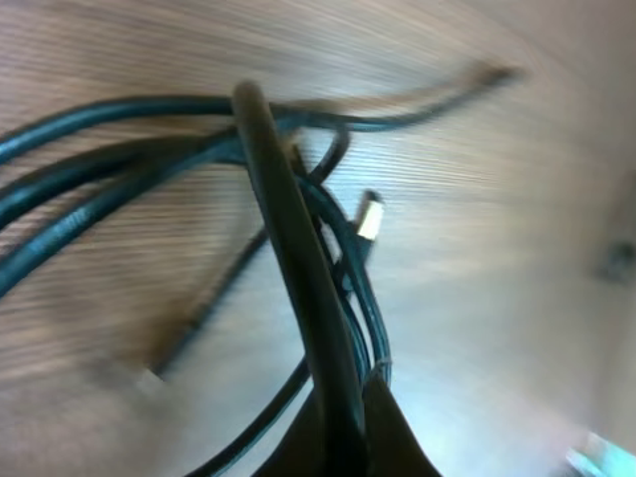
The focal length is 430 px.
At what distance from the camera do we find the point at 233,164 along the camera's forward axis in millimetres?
162

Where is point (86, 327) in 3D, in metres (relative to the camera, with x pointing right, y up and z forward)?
(-0.074, -0.029, 0.145)

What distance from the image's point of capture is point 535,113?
0.30 m

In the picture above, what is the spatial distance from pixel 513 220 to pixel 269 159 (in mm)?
287

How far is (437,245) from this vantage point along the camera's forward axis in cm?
26.3

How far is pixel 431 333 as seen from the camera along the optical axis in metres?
0.29

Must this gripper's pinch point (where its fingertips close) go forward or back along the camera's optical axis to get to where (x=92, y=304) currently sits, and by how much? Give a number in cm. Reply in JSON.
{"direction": "forward", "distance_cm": 5.0}

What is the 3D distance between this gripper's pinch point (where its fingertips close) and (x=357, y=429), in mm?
31

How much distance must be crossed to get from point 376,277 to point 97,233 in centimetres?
14.0

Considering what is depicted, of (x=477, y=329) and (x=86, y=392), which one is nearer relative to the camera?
(x=86, y=392)

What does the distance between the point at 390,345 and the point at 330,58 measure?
16.7 cm

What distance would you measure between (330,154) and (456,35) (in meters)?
0.10

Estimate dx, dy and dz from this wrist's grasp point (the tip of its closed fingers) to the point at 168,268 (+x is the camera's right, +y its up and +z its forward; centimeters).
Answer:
(-6.0, 2.3, 6.3)

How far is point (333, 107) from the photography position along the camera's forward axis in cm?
18.3

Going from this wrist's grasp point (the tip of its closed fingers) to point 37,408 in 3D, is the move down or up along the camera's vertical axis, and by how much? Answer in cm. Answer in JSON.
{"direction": "down", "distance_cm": 2.0}

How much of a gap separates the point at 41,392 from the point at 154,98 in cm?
9.9

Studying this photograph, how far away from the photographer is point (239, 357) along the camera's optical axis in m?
0.19

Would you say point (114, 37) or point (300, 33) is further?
point (300, 33)

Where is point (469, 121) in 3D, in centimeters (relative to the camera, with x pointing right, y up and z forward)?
(9.1, 7.0, 24.9)

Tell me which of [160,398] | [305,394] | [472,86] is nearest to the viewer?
[160,398]

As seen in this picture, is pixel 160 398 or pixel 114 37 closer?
pixel 114 37

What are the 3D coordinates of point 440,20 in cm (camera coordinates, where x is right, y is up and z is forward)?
(6.2, 10.9, 21.0)

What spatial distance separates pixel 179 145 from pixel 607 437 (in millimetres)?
941

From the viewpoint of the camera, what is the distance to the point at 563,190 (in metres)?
0.37

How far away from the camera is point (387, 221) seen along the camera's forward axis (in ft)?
0.74

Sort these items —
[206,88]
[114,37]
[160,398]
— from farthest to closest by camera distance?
[160,398] > [206,88] > [114,37]

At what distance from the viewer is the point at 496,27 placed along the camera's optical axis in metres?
0.24
